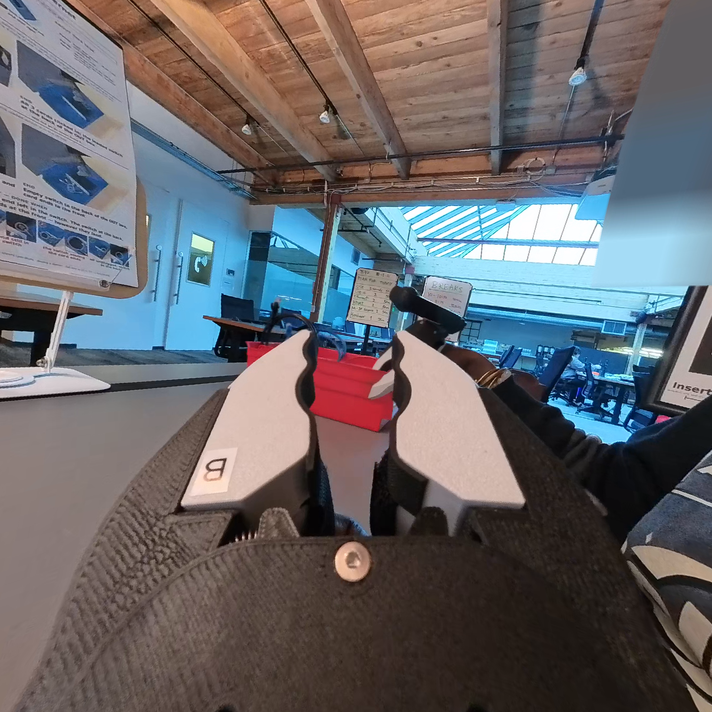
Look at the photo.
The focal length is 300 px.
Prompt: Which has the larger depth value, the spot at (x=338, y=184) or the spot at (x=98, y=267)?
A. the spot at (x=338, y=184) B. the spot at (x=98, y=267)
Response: A. the spot at (x=338, y=184)

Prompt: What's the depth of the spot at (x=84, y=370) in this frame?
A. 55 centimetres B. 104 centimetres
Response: A. 55 centimetres

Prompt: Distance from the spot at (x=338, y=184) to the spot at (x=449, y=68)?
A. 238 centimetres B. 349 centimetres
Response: A. 238 centimetres

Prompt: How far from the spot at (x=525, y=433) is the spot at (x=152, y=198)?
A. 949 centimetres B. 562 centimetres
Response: B. 562 centimetres

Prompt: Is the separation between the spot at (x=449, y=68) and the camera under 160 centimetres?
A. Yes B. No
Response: B. No

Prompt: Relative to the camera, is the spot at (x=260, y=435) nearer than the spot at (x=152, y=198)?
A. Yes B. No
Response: A. Yes

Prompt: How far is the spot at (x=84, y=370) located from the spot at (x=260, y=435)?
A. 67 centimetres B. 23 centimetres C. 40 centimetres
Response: A. 67 centimetres

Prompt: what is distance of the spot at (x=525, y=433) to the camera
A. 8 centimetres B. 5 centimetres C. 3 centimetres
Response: A. 8 centimetres

